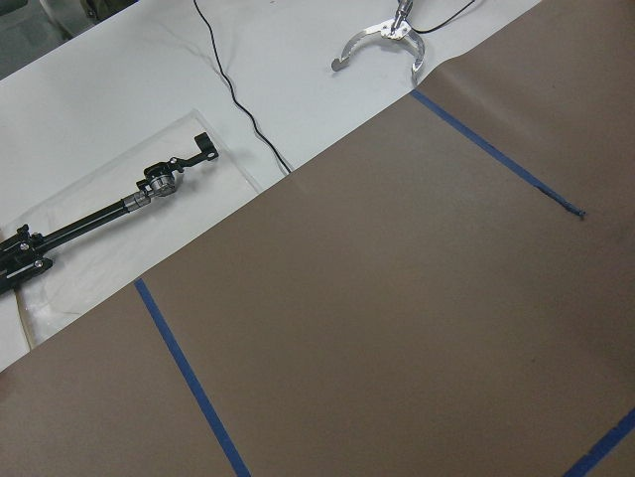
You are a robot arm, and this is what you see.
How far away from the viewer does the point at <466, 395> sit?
Around 40.2 cm
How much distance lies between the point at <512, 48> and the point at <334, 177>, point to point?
Around 29.2 cm
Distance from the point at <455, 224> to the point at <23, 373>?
Around 48.1 cm
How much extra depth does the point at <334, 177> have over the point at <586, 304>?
Around 11.8 cm
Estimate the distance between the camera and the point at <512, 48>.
Around 59.1 cm
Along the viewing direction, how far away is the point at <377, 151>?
Around 54.7 cm
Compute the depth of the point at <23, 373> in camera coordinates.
Around 48.4 cm
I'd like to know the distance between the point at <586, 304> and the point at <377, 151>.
Around 27.1 cm
